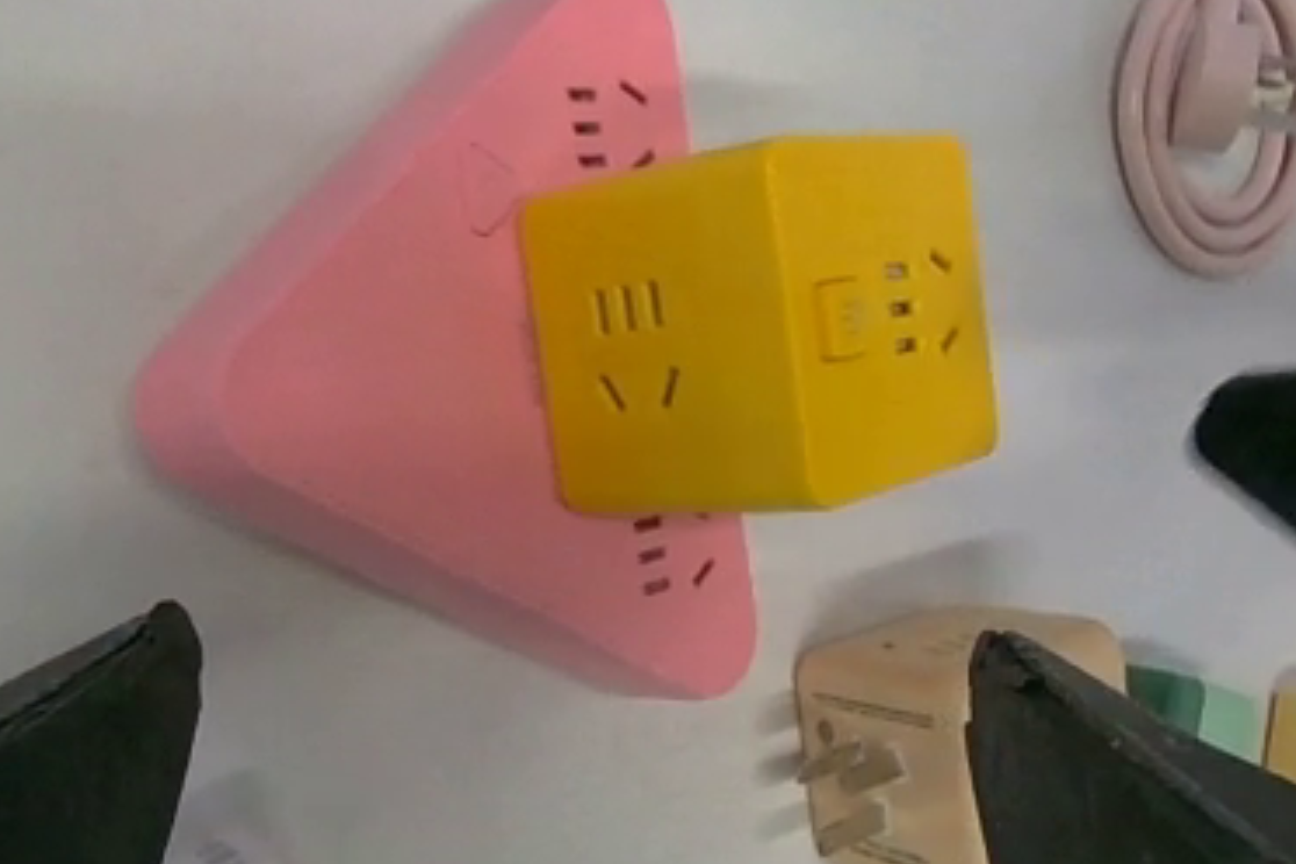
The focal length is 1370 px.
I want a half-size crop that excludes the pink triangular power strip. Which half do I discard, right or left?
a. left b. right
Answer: a.
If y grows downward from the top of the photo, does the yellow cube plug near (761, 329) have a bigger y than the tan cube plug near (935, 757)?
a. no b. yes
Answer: a.
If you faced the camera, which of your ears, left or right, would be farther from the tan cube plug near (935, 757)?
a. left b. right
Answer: b.
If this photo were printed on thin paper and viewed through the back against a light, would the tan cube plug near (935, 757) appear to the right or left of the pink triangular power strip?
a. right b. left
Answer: b.
